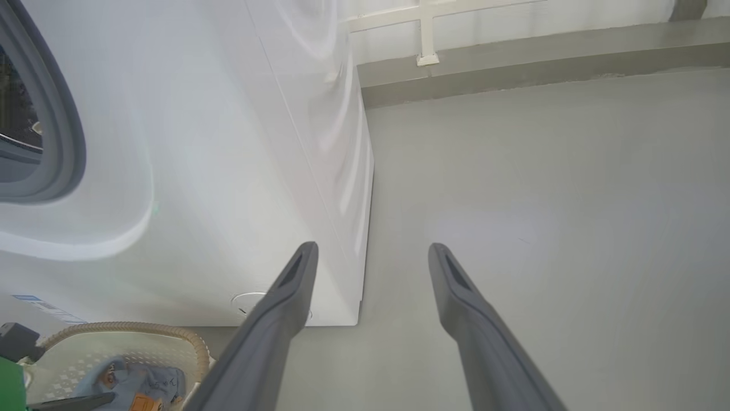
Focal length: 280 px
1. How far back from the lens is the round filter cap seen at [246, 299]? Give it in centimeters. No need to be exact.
Approx. 39 centimeters.
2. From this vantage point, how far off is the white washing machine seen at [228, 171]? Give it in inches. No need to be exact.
Approx. 8 inches.
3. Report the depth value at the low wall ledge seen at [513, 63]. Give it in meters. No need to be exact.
Approx. 0.85 meters.
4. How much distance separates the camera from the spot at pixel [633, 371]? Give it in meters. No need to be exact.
Approx. 0.34 meters.
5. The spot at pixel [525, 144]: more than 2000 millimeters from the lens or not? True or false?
False.
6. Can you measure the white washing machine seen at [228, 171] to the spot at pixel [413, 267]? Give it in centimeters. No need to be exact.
Approx. 38 centimeters.
